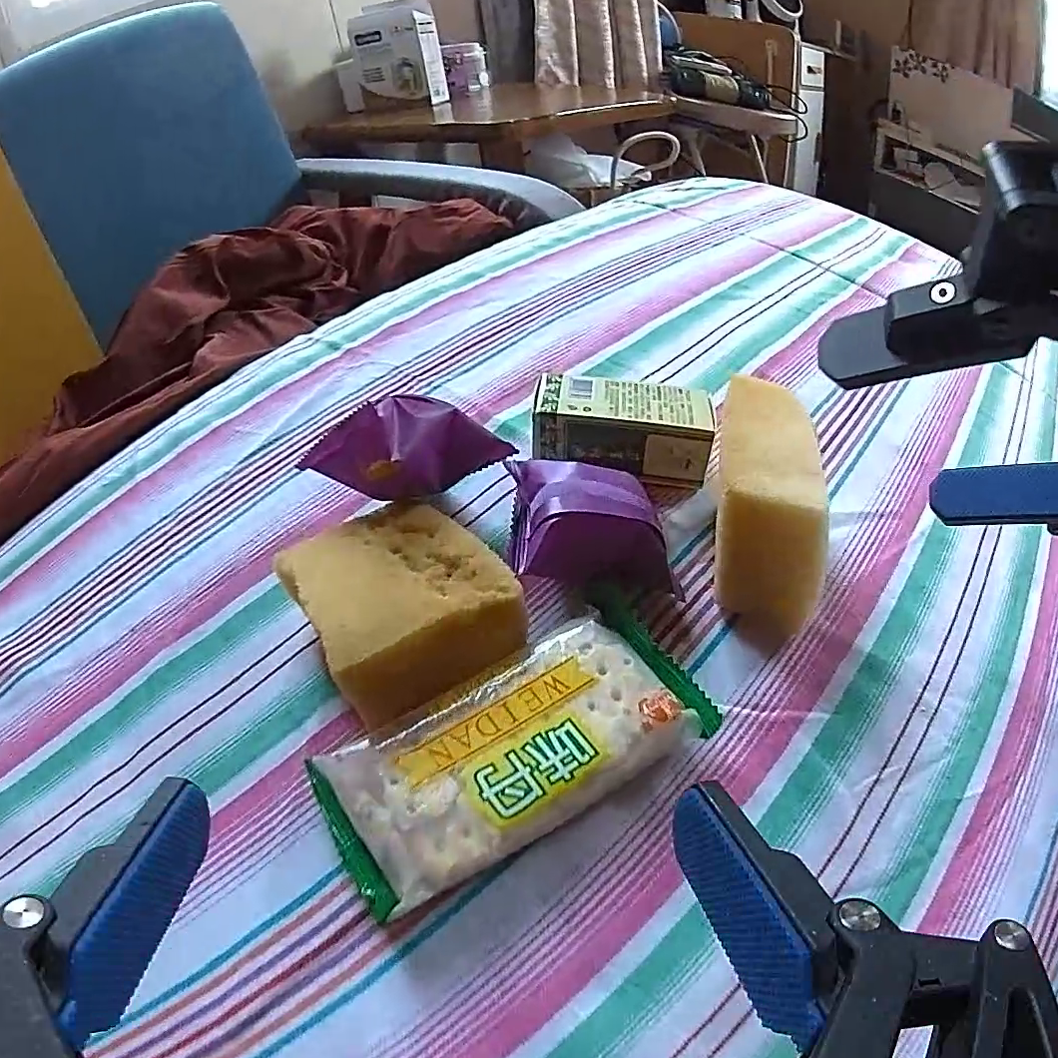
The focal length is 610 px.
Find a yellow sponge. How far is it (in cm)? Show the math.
Position in the image: (406, 598)
Endpoints: (321, 645), (493, 552)
Span in the image = sqrt((493 - 321)^2 + (645 - 552)^2) = 196 px
True span ≈ 5.9 cm
Depth = focal length * true span / span in the image = 610 * 5.9 / 196 = 18.4 cm
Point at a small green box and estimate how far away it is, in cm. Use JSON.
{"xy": [651, 431], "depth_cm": 21.4}
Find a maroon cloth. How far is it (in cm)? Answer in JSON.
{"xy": [235, 295], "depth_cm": 45.5}
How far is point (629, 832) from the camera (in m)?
0.16
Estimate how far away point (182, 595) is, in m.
0.23
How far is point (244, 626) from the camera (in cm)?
22.1
